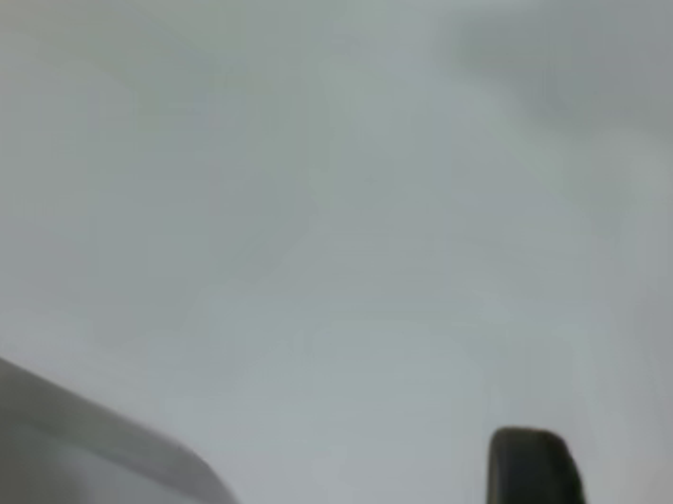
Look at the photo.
i need the depth for the spot at [213, 402]
17.4 in

i need the depth for the spot at [258, 29]
15.2 in

i need the depth for the spot at [190, 78]
15.6 in

i need the depth for the spot at [653, 309]
16.0 in

i need the depth for the spot at [266, 275]
16.5 in

